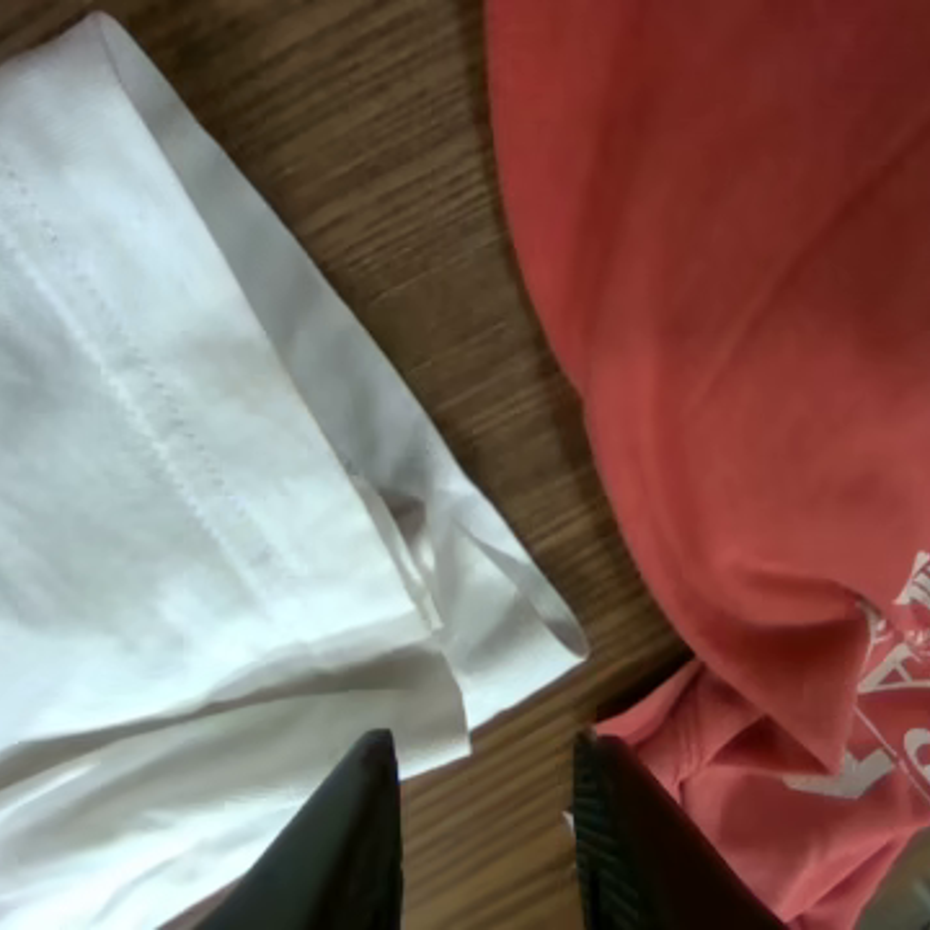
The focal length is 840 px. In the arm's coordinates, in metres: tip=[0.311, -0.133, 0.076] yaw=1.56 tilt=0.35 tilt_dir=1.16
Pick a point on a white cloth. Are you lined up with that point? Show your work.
White cloth: at (76, 598)
Going straight down, the gripper lands at: (372, 425)
Error right in the image ~ -0.055 m
Error up in the image ~ -0.014 m
Image right, in the arm's axes = (cos(yaw), sin(yaw)) = (cos(1.56), sin(1.56)) = (0.011, 1.000)
Image up, in the arm's axes = (-sin(yaw), cos(yaw)) = (-1.000, 0.011)
Move = error right * image right + error up * image up = -0.055 * (0.011, 1.000) + (-0.014) * (-1.000, 0.011) = (0.013, -0.055) m
Target = tip + move = (0.311, -0.133) + (0.013, -0.055) = (0.324, -0.188) m
Length of the move = sqrt(0.013**2 + (-0.055)**2) = 0.057 m
Lined up (within 0.02 m)? 0.057 >= 0.02, so no
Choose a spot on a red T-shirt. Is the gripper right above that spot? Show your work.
Red T-shirt: at (871, 205)
Going straight down, the gripper lands at: (372, 425)
Error right in the image ~ 0.090 m
Error up in the image ~ 0.040 m
Image right, in the arm's axes = (cos(yaw), sin(yaw)) = (cos(1.56), sin(1.56)) = (0.011, 1.000)
Image up, in the arm's axes = (-sin(yaw), cos(yaw)) = (-1.000, 0.011)
Move = error right * image right + error up * image up = 0.090 * (0.011, 1.000) + 0.040 * (-1.000, 0.011) = (-0.039, 0.090) m
Target = tip + move = (0.311, -0.133) + (-0.039, 0.090) = (0.272, -0.043) m
Length of the move = sqrt((-0.039)**2 + 0.090**2) = 0.098 m
Lined up (within 0.02 m)? 0.098 >= 0.02, so no
